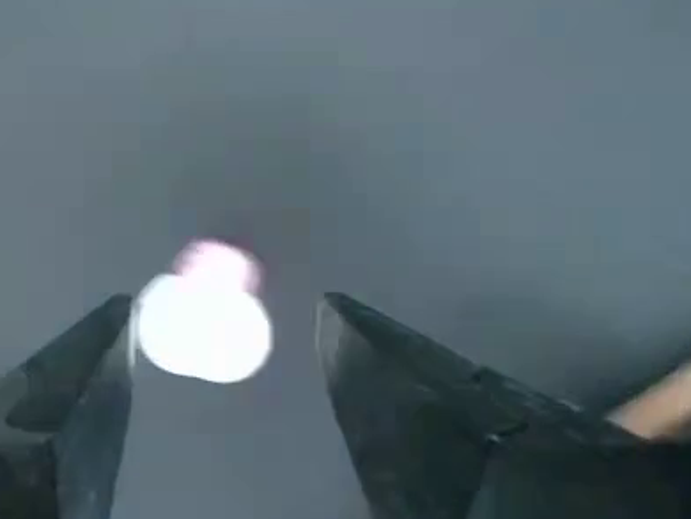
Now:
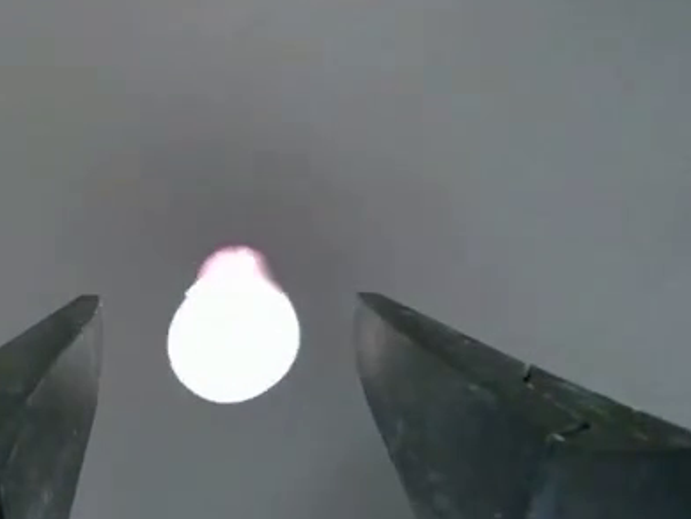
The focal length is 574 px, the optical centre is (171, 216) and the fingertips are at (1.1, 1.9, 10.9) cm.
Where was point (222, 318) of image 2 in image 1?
[201, 310]
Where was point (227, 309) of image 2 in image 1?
[202, 302]
